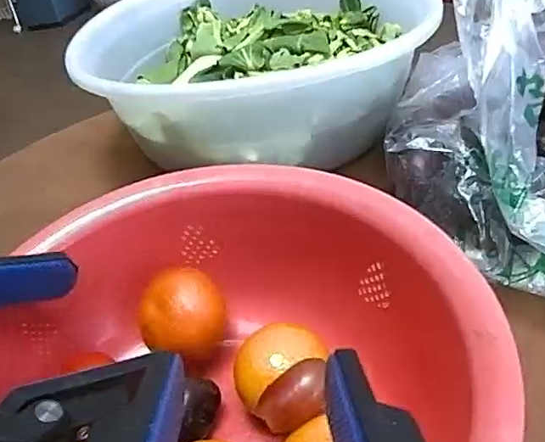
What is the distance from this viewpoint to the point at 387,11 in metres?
0.34

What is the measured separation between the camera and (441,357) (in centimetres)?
15.7

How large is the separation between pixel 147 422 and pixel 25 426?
1.49 inches

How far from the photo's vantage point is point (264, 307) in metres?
0.22

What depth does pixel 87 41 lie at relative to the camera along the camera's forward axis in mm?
312

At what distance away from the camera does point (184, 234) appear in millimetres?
222

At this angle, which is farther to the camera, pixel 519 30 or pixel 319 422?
pixel 519 30

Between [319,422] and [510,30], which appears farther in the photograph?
[510,30]

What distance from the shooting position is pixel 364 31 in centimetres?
34.9

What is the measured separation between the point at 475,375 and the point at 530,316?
9.4 cm

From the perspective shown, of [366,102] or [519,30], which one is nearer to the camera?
[519,30]

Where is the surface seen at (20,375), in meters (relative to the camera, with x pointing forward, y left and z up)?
(0.181, 0.098, -0.060)

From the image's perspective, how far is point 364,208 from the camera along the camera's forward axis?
193 mm

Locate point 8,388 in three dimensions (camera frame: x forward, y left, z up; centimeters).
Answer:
(17.4, 10.1, -6.4)

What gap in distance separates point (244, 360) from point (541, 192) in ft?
0.44

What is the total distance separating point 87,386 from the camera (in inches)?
4.97

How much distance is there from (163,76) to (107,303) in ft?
0.55
